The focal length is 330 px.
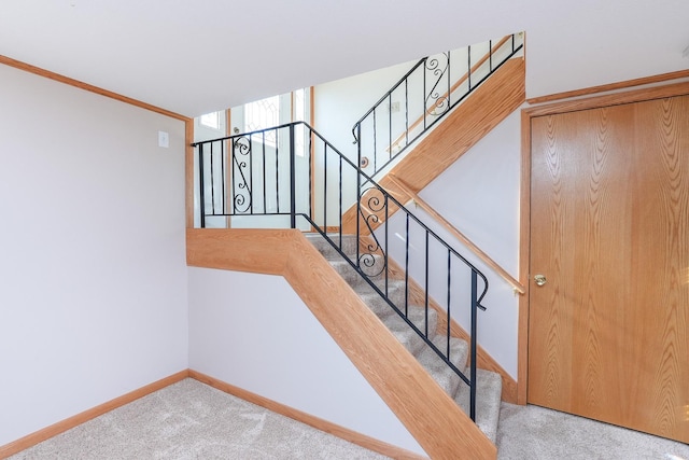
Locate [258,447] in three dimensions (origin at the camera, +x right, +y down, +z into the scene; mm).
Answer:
(-493, 1252, 1878)

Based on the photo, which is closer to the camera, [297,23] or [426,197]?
[297,23]

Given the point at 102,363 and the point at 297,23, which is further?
the point at 102,363

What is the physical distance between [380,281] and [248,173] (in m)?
1.90

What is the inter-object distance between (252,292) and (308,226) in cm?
184

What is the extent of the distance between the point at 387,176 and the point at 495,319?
1403mm

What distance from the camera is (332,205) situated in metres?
4.25

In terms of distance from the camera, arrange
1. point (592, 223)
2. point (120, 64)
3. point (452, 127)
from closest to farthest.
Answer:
point (120, 64), point (592, 223), point (452, 127)

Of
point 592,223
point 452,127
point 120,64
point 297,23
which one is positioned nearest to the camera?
point 297,23

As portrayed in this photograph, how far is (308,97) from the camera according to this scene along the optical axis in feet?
14.2

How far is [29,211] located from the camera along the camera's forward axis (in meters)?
1.89

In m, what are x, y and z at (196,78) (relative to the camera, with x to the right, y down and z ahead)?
(-0.90, -0.92, 1.98)

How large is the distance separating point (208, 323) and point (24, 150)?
5.34 feet

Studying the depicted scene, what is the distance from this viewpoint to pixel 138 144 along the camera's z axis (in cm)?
242

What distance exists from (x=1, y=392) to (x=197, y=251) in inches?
52.5

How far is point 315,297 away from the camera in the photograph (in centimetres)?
203

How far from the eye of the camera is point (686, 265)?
6.25 ft

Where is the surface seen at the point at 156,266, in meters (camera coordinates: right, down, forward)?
(-1.47, 0.29, 2.55)

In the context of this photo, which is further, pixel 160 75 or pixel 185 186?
pixel 185 186

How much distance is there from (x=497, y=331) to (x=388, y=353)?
1109 mm

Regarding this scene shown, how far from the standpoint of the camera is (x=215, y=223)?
3254mm

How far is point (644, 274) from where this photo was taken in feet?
6.56

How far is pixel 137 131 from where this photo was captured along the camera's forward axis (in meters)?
2.41
